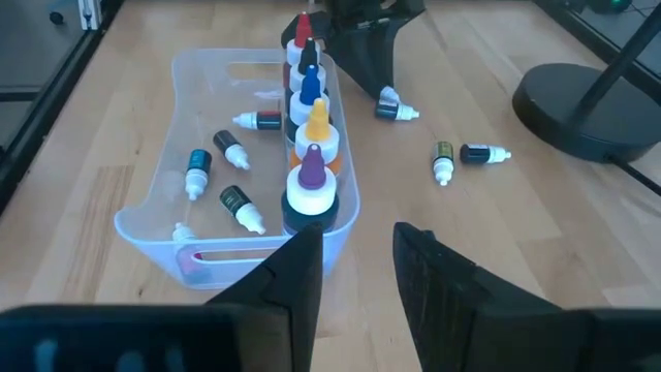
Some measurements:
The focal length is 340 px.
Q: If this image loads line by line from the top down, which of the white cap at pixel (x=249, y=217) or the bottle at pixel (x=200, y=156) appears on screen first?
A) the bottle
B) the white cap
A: A) the bottle
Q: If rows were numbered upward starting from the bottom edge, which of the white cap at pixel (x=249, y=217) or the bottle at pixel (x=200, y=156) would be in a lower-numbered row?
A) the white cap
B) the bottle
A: A) the white cap
